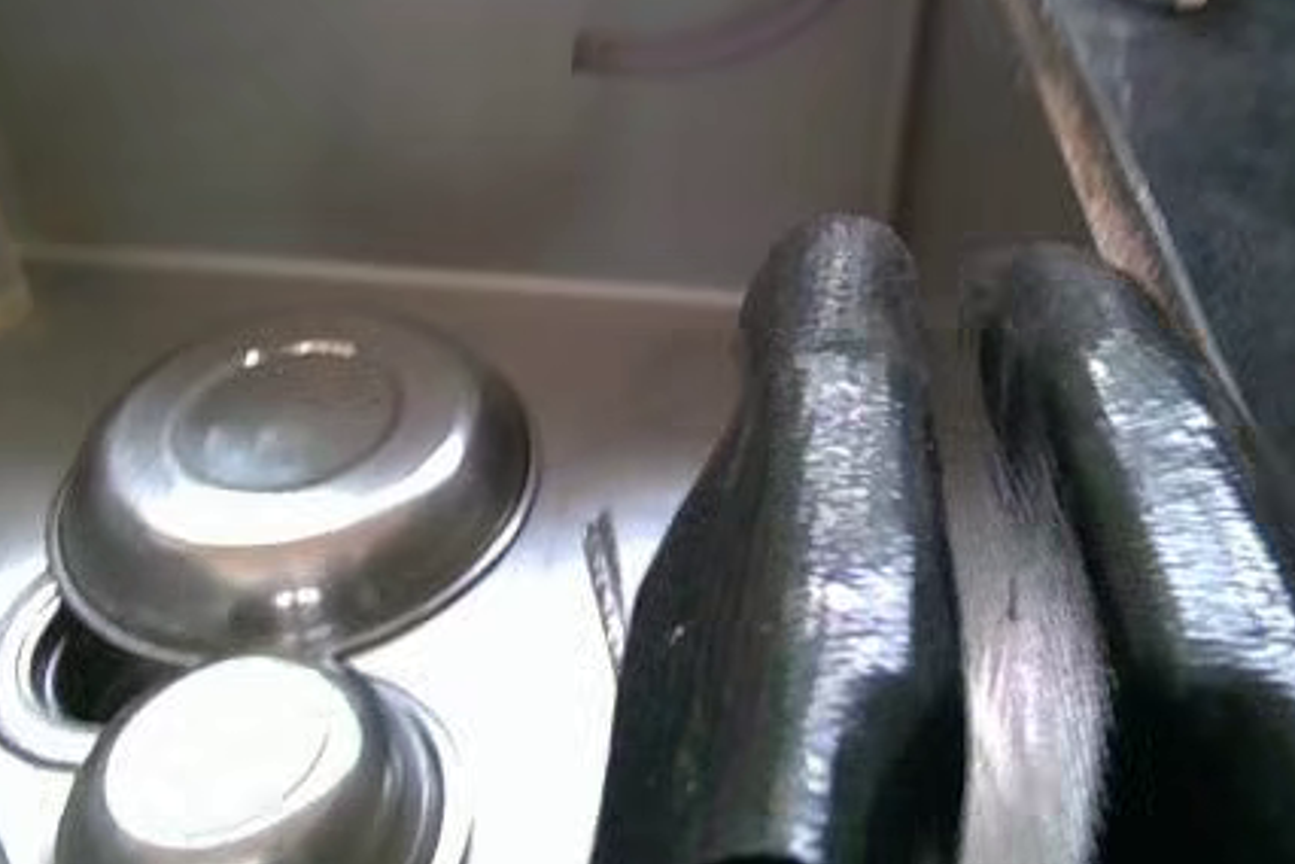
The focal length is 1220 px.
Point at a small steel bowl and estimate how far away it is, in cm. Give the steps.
Pixel: (305, 479)
Opposite edges: (59, 497), (529, 474)
Size in pixels = √((529 − 59)² + (497 − 474)²) = 471 px
True size ≈ 17.6 cm
Depth = focal length × true size ÷ size in pixels = 1220 × 17.6 ÷ 471 = 45.6 cm
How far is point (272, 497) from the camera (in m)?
0.45
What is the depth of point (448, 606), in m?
0.44
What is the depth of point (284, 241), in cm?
57.5
